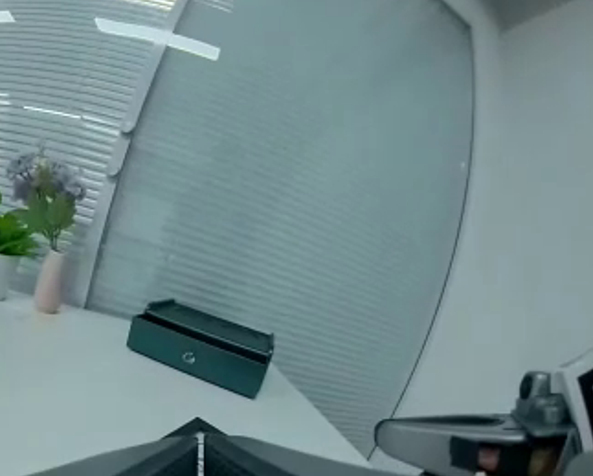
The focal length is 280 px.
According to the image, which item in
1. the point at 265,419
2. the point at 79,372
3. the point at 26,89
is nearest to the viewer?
the point at 79,372

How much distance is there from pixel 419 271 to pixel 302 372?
51.0cm

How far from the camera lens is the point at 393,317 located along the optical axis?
2.919 ft

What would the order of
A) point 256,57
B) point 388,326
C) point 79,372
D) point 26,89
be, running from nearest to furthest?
point 79,372, point 26,89, point 256,57, point 388,326

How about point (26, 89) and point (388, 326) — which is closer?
point (26, 89)

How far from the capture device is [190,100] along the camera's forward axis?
63.3 centimetres

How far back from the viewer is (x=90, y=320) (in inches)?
16.72

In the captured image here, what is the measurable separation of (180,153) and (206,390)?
525 millimetres

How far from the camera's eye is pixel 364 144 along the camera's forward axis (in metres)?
0.85

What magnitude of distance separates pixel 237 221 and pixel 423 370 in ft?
2.68

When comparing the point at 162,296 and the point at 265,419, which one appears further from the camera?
the point at 162,296

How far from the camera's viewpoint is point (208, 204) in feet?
2.10

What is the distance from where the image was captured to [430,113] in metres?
1.00

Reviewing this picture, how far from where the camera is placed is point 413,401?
0.89 metres

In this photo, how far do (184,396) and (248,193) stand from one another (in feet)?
1.64

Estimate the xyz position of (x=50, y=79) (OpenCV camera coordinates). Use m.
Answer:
(-0.530, -0.426, 0.475)

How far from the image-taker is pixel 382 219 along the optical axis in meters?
0.87

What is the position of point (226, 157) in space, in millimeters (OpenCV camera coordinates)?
(-158, -199, 665)

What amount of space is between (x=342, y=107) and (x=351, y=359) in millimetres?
728

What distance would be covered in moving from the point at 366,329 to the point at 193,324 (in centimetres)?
57.2

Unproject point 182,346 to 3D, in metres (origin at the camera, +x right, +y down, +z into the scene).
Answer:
(-0.170, 0.165, 0.376)

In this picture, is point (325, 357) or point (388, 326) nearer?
point (325, 357)

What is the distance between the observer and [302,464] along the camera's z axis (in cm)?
7.1
